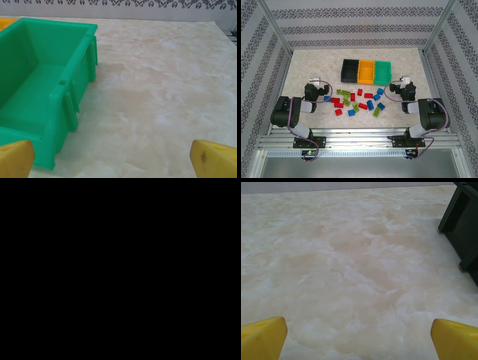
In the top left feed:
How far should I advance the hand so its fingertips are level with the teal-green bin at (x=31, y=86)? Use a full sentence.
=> Depth-wise, along the approach, the teal-green bin at (x=31, y=86) lies in front of the fingers by 6.0in.
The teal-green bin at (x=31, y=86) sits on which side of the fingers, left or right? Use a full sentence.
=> To reach the teal-green bin at (x=31, y=86), the hand has to go left.
